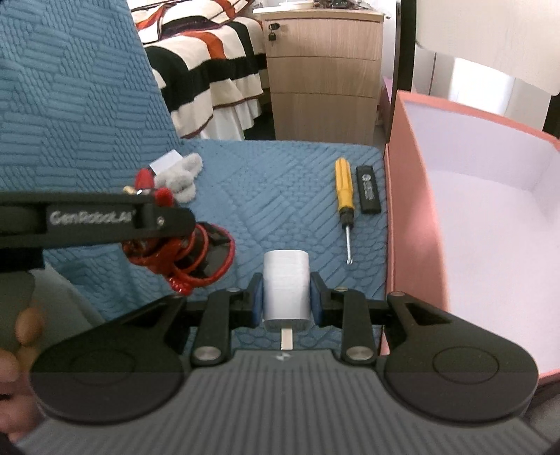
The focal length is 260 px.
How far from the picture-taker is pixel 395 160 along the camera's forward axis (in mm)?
284

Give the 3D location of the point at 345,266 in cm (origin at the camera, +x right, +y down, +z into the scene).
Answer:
(6.2, 4.9, 25.6)

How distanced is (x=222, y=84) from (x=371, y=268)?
2.046 feet

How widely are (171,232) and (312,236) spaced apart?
0.175 m

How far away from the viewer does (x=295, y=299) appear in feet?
0.382

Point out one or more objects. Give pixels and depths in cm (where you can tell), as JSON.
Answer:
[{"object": "bed", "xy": [210, 70], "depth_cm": 58.7}, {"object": "screwdriver", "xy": [345, 191], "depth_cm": 30.5}, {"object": "quilted cover", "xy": [280, 182], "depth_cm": 35.2}, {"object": "open box", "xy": [396, 210]}, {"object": "drawer cabinet", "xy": [324, 77], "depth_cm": 79.6}]

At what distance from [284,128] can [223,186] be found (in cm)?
71.3

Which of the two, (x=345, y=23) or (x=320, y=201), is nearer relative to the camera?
(x=320, y=201)

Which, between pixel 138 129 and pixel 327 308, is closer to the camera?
pixel 327 308

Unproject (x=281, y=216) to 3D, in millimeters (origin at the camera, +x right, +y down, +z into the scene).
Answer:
(-5, -2, 311)

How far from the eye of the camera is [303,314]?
114mm

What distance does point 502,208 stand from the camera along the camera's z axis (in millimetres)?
282

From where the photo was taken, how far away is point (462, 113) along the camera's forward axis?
269 millimetres

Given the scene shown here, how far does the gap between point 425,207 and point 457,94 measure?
3.146ft

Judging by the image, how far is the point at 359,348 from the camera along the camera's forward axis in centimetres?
5.8

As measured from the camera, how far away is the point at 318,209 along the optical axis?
31.3cm

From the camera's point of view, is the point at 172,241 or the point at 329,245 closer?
the point at 172,241

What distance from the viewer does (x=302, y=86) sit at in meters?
0.839
